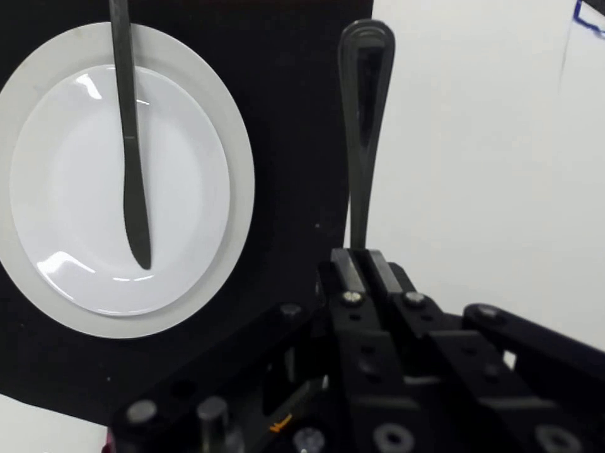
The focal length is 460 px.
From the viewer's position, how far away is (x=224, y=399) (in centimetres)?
9.2

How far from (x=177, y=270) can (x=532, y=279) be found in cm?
24.9

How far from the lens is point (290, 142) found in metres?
0.337

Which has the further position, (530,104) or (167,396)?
(530,104)

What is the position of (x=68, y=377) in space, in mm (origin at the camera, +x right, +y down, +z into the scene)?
(-211, 136, 405)

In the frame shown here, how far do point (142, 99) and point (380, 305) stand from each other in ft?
0.905

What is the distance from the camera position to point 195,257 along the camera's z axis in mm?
338

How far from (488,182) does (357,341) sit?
0.794 feet

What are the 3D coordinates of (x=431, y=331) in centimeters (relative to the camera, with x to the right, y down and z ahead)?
(3.1, 2.5, 11.1)

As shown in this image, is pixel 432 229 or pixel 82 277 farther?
pixel 82 277

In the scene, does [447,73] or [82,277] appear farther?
[82,277]

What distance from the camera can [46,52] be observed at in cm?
35.0

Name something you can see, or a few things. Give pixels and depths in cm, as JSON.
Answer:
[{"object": "plate", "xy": [65, 182], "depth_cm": 36.7}, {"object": "mat", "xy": [298, 125], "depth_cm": 33.4}]

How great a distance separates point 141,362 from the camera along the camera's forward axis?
38.4 cm

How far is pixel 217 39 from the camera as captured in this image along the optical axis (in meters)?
0.341

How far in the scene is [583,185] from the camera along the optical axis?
300 mm

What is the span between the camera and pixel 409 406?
0.082 metres

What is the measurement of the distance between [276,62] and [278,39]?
0.64 inches
